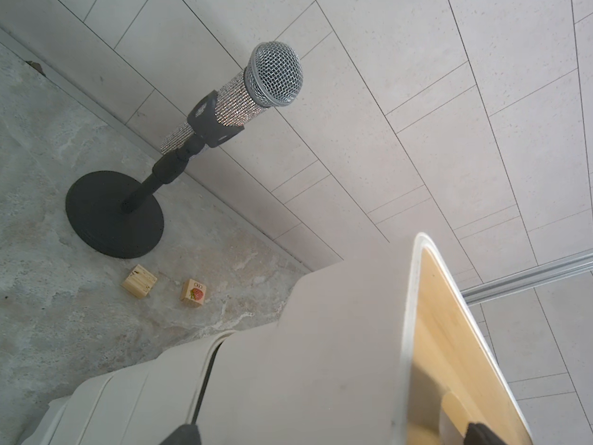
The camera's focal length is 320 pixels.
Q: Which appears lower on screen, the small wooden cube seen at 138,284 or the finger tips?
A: the finger tips
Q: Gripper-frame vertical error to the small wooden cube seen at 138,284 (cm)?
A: 12.3 centimeters down
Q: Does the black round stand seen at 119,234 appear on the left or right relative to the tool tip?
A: left
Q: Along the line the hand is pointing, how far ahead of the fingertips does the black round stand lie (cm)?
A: 30.7 centimeters
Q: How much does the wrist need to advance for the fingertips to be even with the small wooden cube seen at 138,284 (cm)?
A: 27.8 centimeters
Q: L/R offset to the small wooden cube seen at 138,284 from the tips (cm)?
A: 24.7 centimeters left
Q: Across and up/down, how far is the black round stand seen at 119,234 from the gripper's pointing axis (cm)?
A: 27.2 centimeters left; 7.2 centimeters down
